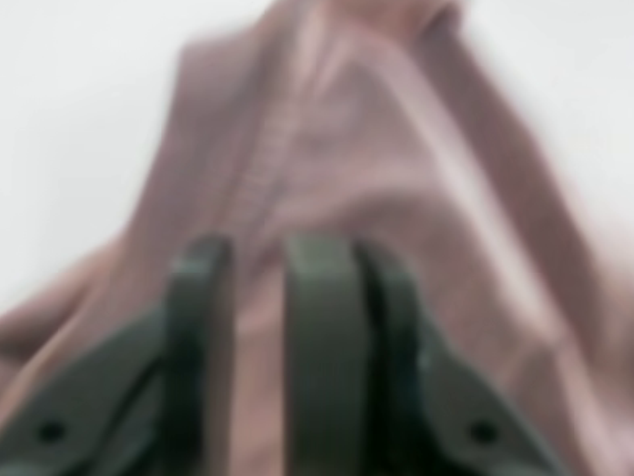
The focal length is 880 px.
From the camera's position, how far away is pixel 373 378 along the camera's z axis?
0.314 ft

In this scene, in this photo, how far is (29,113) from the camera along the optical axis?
0.770 feet

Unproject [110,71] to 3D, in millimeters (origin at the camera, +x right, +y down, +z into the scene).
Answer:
(-56, -44, 242)

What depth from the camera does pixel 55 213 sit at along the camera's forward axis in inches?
8.87

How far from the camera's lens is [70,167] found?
23.1 centimetres

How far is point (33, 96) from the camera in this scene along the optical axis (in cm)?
23.7

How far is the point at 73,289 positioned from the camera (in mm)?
218

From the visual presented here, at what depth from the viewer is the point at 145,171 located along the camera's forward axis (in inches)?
8.64

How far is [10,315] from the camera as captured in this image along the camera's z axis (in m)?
0.21

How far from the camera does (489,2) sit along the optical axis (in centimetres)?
26.6
